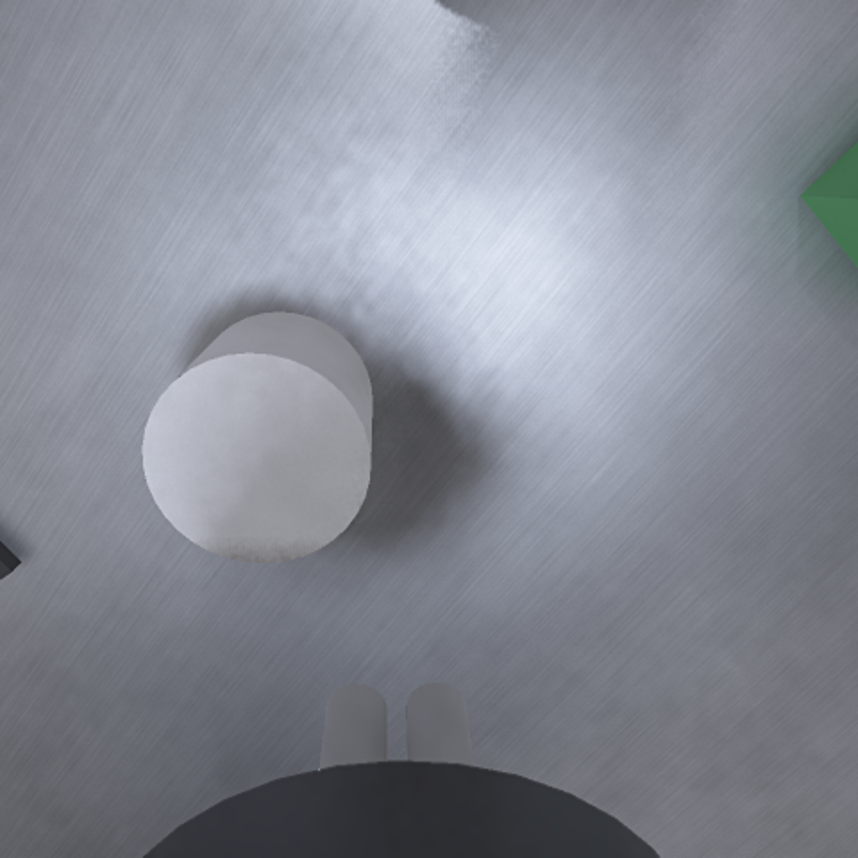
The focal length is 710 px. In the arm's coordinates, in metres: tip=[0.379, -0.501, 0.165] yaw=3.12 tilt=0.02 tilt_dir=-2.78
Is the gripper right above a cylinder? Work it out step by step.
Cylinder: at (263, 440)
Spot straight below the gripper: (388, 482)
Error right in the image: about -0.034 m
Error up in the image: about 0.038 m
Image right, in the arm's axes = (cos(yaw), sin(yaw)) = (cos(3.12), sin(3.12)) = (-1.000, 0.022)
Image up, in the arm's axes = (-sin(yaw), cos(yaw)) = (-0.022, -1.000)
Move = error right * image right + error up * image up = -0.034 * (-1.000, 0.022) + 0.038 * (-0.022, -1.000) = (0.033, -0.039) m
Goal = tip + move = (0.379, -0.501) + (0.033, -0.039) = (0.412, -0.540) m
Distance to move = sqrt(0.033^2 + (-0.039)^2) = 0.051 m
Lined up (within 0.02 m)? 0.051 >= 0.02, so no
